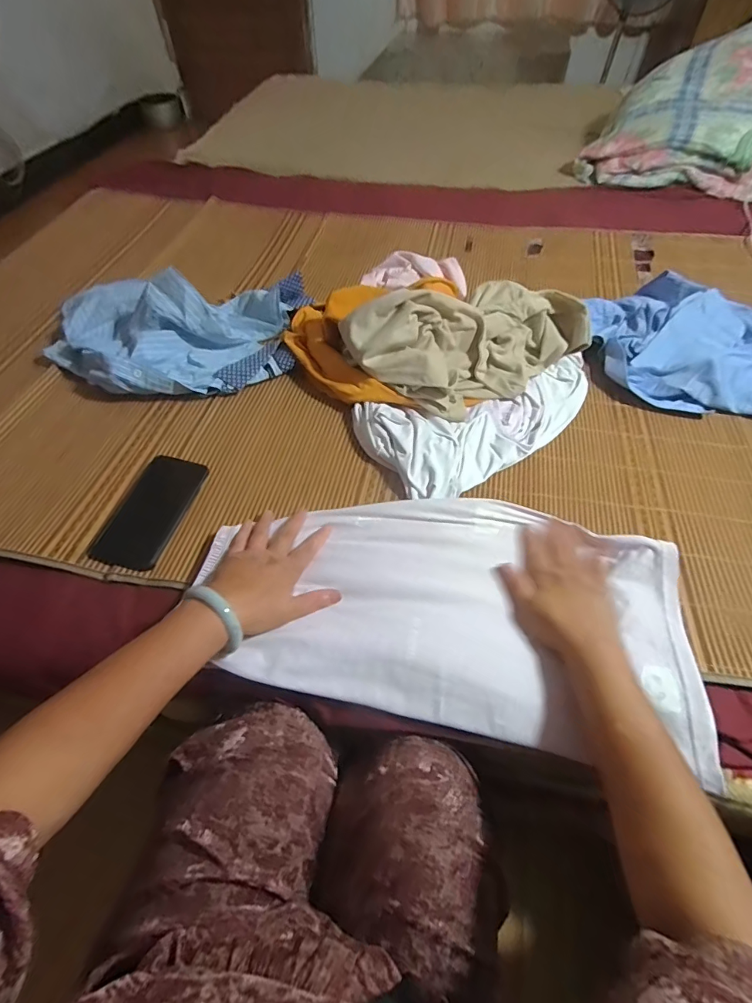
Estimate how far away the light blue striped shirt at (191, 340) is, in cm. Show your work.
Opposite edges: (42, 353), (290, 353)
Actual size ≈ 40.2 cm
Size in pixels = 290 - 42 = 248 px
Focal length ≈ 460 px
Distance = focal length × actual size / size in pixels = 460 × 40.2 / 248 = 74.6 cm
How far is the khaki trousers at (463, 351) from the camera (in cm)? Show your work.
Opposite edges: (345, 351), (590, 332)
Actual size ≈ 37.7 cm
Size in pixels = √((590 - 345)² + (351 - 332)²) = 246 px
Distance = focal length × actual size / size in pixels = 460 × 37.7 / 246 = 70.5 cm
